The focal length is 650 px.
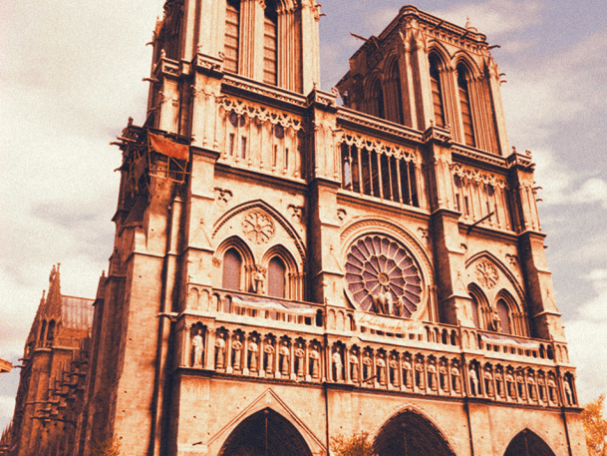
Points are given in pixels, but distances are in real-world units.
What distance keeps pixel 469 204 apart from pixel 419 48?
11403mm

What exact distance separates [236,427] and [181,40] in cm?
2100

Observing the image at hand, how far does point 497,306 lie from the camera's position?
38302mm

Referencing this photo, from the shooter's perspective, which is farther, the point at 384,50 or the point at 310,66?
the point at 384,50

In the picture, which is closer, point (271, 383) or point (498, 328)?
point (271, 383)

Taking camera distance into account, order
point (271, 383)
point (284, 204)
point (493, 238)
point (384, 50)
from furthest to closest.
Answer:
point (384, 50)
point (493, 238)
point (284, 204)
point (271, 383)

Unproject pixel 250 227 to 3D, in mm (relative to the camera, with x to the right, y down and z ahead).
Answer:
(-2594, -57, 32013)

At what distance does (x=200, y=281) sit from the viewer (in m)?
28.1

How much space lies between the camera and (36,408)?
52.3m

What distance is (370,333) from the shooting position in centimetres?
3144

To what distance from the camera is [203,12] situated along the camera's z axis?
35.5 meters

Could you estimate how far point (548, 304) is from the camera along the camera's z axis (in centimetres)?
3784

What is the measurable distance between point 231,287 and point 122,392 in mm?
7392

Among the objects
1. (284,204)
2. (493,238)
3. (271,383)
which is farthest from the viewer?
(493,238)

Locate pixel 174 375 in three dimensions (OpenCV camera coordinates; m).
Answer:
(-5.20, 5.97, 26.37)

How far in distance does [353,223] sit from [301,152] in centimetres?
479

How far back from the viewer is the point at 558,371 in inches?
1394

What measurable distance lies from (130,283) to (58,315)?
112ft

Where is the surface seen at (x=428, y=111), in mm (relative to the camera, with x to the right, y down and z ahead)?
(8002, -7484, 41267)

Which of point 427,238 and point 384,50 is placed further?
point 384,50

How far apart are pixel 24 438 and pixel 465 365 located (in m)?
37.8

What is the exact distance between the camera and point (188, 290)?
90.5ft

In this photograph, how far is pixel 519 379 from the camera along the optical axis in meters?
34.1
